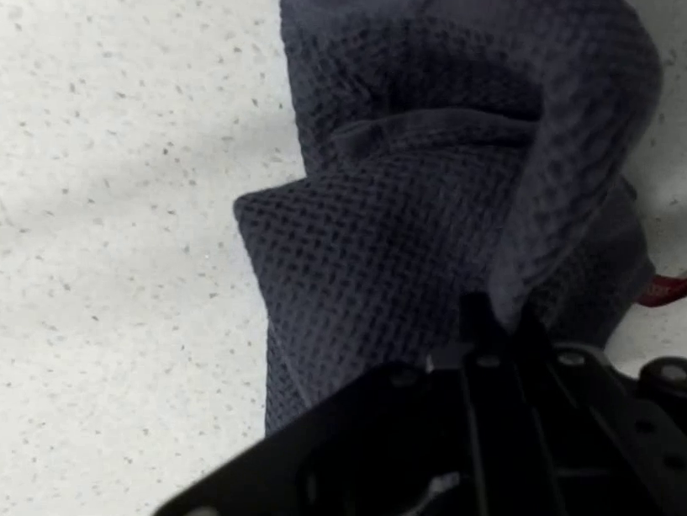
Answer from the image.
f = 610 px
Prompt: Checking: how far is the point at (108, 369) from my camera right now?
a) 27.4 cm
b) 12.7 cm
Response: a)

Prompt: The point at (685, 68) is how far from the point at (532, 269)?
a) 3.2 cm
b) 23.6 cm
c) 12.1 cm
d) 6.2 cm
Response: c)

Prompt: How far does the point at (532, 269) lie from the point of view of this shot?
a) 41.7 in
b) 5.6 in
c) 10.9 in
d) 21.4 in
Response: b)

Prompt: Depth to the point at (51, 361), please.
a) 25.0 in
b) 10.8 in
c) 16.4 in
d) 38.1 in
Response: b)

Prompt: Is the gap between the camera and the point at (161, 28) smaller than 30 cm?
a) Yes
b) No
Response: a)

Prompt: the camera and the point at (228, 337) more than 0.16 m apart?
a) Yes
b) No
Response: a)

